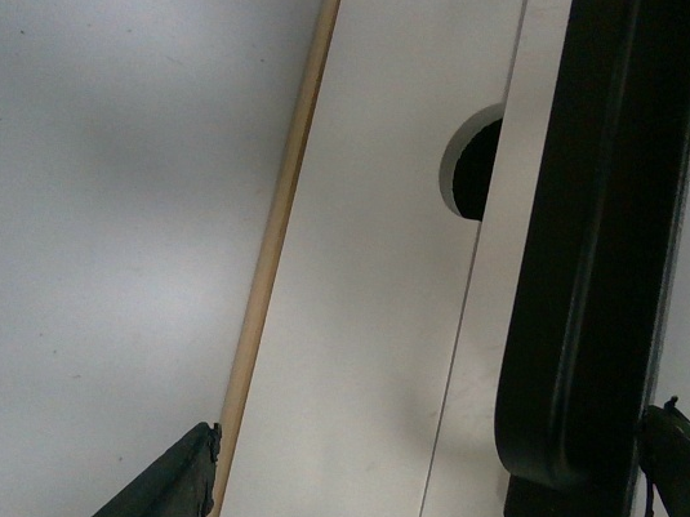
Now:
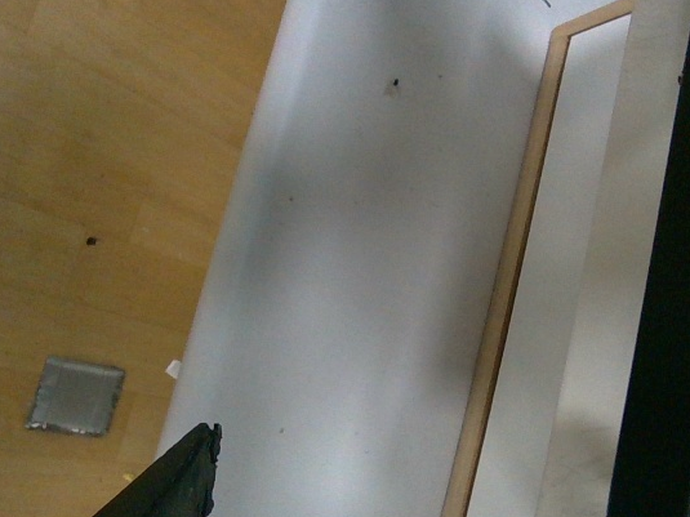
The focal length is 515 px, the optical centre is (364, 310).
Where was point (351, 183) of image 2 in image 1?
out of view
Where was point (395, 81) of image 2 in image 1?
out of view
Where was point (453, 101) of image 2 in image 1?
out of view
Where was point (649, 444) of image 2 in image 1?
on the gripper
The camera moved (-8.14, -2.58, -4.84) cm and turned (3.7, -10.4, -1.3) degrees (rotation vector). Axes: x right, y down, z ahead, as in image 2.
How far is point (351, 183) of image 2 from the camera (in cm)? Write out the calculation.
In image 1: out of view, so can't triangulate
Depth by eye ≈ 24.0 cm
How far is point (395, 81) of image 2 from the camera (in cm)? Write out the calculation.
In image 1: out of view, so can't triangulate
Depth by eye ≈ 25.4 cm
